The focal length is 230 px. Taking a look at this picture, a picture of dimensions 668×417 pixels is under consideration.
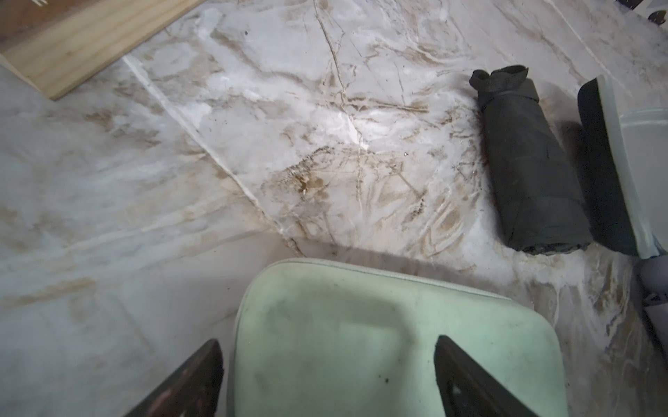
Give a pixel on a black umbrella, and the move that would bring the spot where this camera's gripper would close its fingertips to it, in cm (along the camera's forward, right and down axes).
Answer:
[524,169], offset (8.5, 15.0, -8.5)

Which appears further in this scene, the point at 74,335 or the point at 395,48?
the point at 395,48

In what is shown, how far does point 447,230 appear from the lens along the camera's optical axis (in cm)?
18.1

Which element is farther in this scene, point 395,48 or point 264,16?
point 395,48

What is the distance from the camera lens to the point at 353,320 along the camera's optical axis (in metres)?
0.10

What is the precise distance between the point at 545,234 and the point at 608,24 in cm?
51.3

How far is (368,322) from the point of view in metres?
0.10

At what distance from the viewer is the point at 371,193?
169 mm

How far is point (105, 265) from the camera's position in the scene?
11.4 centimetres

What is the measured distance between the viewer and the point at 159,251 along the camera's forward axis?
122 millimetres

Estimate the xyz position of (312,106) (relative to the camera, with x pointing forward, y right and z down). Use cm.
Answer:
(17.5, -1.3, -7.7)

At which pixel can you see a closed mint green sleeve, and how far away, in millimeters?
(380,342), 98 millimeters

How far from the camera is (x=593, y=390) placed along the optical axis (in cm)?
18.1

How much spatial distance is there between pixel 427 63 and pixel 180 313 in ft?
0.90

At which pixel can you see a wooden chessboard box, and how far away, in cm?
[72,43], 12.0 cm

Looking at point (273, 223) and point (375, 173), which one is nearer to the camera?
point (273, 223)

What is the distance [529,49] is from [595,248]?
0.780ft

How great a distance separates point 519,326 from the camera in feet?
0.40

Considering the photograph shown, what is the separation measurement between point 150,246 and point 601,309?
35.0 cm

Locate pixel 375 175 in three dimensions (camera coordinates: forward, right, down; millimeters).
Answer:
(175, 34, -29)
